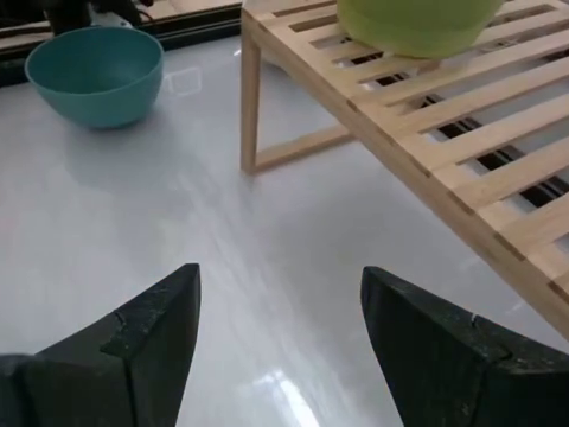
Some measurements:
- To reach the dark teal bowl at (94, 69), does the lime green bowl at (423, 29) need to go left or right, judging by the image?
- Left
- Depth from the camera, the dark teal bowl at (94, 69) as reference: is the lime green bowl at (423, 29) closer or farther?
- Closer
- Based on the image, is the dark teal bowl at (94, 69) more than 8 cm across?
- Yes
